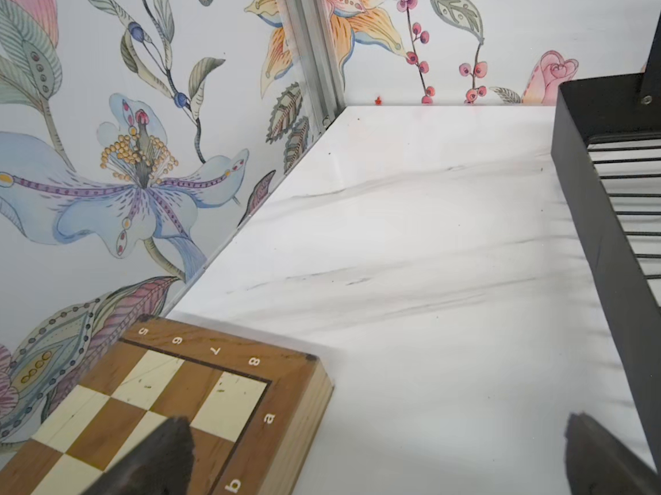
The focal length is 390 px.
The arm's lateral step to align the jaws with the wallpaper at pixel column 68, row 135 is 8.2in to the left.
The fingertips would draw even with the brown-and-cream chessboard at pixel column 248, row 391 after a forward move of 2.7in.
The wallpaper at pixel column 68, row 135 is at a depth of 10.4in.
With respect to the gripper tips, the lateral displacement of the brown-and-cream chessboard is 2.3in to the left.
The up/down offset of the wallpaper at pixel column 68, row 135 from the tool axis, in the gripper's frame, is 0.7in up.
